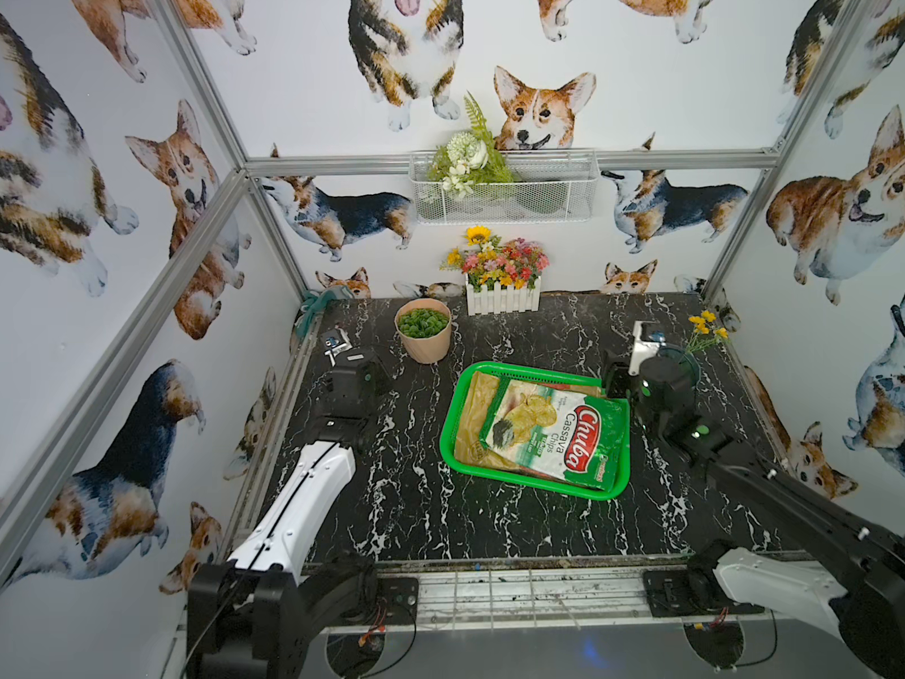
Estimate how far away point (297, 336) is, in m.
1.202
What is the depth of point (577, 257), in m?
1.165
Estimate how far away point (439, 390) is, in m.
1.046
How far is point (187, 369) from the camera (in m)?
0.766
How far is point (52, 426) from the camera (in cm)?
52.4
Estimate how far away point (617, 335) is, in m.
1.158
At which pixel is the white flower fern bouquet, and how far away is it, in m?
(469, 160), 0.799 m
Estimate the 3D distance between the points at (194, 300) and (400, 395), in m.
0.462
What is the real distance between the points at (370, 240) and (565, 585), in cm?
91.1
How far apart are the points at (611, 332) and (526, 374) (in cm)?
33.0
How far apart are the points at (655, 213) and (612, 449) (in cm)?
61.8
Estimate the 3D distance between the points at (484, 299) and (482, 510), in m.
0.541
